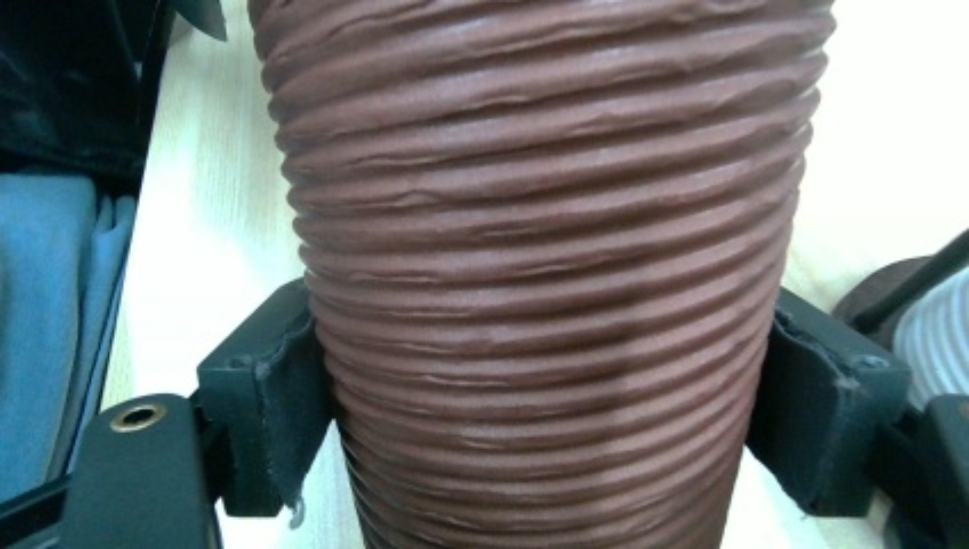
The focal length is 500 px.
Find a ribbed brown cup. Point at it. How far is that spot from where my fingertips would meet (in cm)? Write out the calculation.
Where the fingertips would meet: at (522, 303), depth ≈ 11.2 cm
Ribbed brown cup: at (549, 255), depth ≈ 5.0 cm
Forward = object depth - fingertip depth = 5.0 - 11.2 = -6.2 cm
Right of the fingertips ≈ -0.2 cm
Down from the fingertips ≈ -0.8 cm
Total distance = sqrt(forward^2 + right^2 + down^2) = sqrt((-6.2)^2 + (-0.2)^2 + (-0.8)^2) = 6.3 cm
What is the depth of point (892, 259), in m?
0.198
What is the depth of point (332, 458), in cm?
17.4
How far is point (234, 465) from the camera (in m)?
0.066
